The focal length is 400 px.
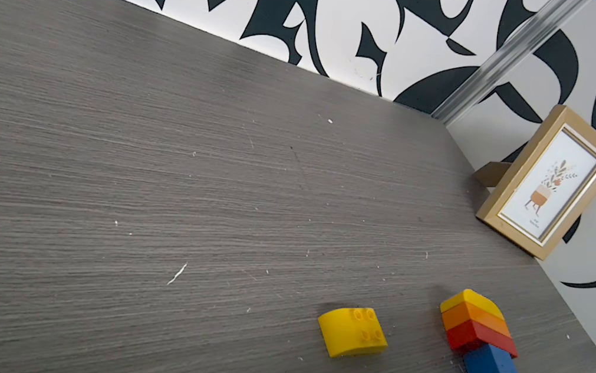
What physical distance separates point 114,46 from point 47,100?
0.12 metres

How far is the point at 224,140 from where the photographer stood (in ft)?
1.35

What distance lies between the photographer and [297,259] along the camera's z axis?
1.215 ft

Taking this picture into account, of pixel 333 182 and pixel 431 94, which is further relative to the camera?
pixel 431 94

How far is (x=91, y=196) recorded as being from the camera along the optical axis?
0.27 m

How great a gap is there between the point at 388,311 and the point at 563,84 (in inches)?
26.81

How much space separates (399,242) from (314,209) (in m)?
0.13

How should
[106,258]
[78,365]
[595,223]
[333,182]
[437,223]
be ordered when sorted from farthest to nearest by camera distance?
[595,223]
[437,223]
[333,182]
[106,258]
[78,365]

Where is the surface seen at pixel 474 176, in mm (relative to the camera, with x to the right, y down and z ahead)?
(333, -14, 835)

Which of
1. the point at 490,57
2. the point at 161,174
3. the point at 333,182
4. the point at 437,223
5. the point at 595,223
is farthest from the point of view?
the point at 490,57

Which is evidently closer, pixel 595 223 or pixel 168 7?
pixel 168 7

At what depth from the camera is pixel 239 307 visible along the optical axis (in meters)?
0.29

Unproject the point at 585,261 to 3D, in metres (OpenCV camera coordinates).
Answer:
(0.498, 0.128, 0.782)

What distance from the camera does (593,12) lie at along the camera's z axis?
2.784ft

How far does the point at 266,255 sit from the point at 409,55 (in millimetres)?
589

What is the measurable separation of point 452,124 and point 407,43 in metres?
0.29

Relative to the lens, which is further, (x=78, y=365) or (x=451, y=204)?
(x=451, y=204)

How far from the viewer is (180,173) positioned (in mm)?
344

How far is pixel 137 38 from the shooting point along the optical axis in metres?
0.43

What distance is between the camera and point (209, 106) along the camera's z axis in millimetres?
434

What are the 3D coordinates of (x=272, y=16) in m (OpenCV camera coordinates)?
(-0.043, -0.237, 0.610)

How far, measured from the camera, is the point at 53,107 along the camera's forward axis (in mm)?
299

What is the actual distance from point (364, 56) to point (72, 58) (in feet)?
1.74
